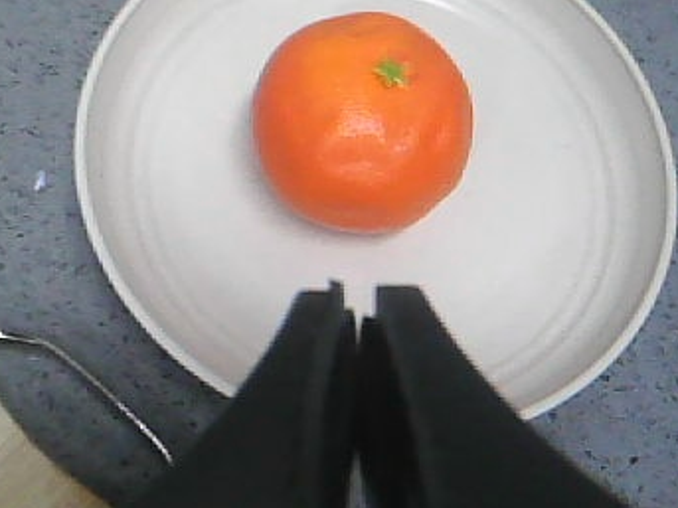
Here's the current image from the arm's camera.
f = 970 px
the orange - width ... 6.9 centimeters
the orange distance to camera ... 29.0 centimeters
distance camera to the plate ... 31.9 centimeters
